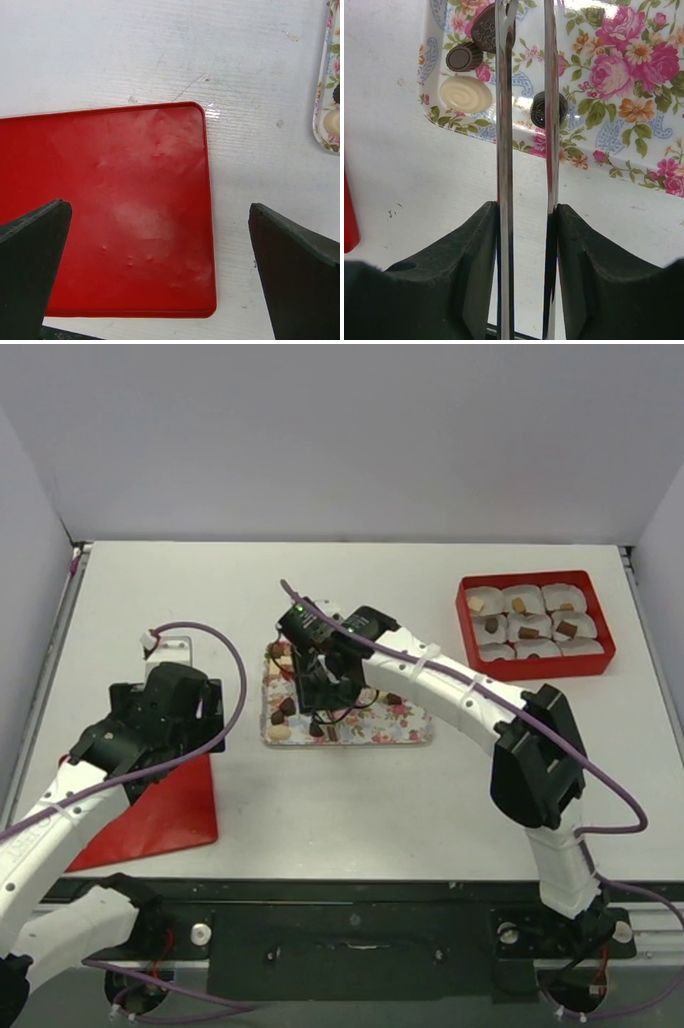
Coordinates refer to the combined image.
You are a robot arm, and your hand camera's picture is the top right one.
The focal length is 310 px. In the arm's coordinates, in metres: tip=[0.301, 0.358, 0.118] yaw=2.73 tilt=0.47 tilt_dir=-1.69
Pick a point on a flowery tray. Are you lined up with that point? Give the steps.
Flowery tray: at (658, 149)
Where the gripper would land: (545, 142)
Gap right in the image ≈ 0.086 m
Gap up in the image ≈ -0.004 m
Image right, in the arm's axes = (cos(yaw), sin(yaw)) = (cos(2.73), sin(2.73)) = (-0.916, 0.400)
Image up, in the arm's axes = (-sin(yaw), cos(yaw)) = (-0.400, -0.916)
Move = gap right × image right + gap up × image up = 0.086 × (-0.916, 0.400) + (-0.004) × (-0.400, -0.916) = (-0.077, 0.038) m
New position = tip + move = (0.301, 0.358) + (-0.077, 0.038) = (0.224, 0.396) m
Distance to move = √((-0.077)² + 0.038²) = 0.086 m
Lined up (within 0.02 m)? 0.086 ≥ 0.02, so no
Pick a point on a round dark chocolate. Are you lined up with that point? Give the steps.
Round dark chocolate: at (537, 110)
Where the gripper would land: (545, 142)
Gap right in the image ≈ -0.006 m
Gap up in the image ≈ 0.026 m
Image right, in the arm's axes = (cos(yaw), sin(yaw)) = (cos(2.73), sin(2.73)) = (-0.916, 0.400)
Image up, in the arm's axes = (-sin(yaw), cos(yaw)) = (-0.400, -0.916)
Move = gap right × image right + gap up × image up = -0.006 × (-0.916, 0.400) + 0.026 × (-0.400, -0.916) = (-0.005, -0.026) m
New position = tip + move = (0.301, 0.358) + (-0.005, -0.026) = (0.296, 0.332) m
Distance to move = √((-0.005)² + (-0.026)²) = 0.026 m
Lined up (within 0.02 m)? 0.026 ≥ 0.02, so no
